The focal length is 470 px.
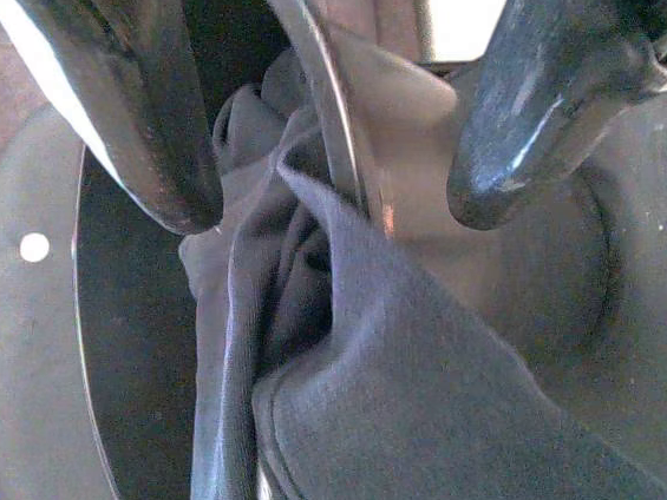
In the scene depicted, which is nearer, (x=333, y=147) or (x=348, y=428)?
(x=348, y=428)

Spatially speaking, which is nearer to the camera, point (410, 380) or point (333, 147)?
point (410, 380)

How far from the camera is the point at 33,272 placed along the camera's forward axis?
13.66 inches

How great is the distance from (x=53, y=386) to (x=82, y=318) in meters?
0.065

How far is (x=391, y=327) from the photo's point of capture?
79 millimetres

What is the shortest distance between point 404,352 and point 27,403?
1.177 ft

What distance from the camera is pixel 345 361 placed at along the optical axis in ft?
0.270

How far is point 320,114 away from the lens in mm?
106

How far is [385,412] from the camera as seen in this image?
0.079 meters

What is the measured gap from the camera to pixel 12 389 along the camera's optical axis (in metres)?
0.335

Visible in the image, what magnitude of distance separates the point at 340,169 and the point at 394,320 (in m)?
0.035

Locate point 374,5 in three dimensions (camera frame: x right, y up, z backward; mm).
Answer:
(61, 368, -712)

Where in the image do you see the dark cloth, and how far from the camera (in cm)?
(412, 402), 7.8 cm

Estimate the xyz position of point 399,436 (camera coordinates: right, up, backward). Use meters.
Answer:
(0.011, -0.031, -0.079)

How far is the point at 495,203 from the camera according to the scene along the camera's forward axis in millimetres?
85

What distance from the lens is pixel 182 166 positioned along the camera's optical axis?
77 mm

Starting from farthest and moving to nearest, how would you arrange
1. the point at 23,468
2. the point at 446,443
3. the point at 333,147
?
the point at 23,468 → the point at 333,147 → the point at 446,443

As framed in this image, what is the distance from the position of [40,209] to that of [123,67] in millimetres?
355
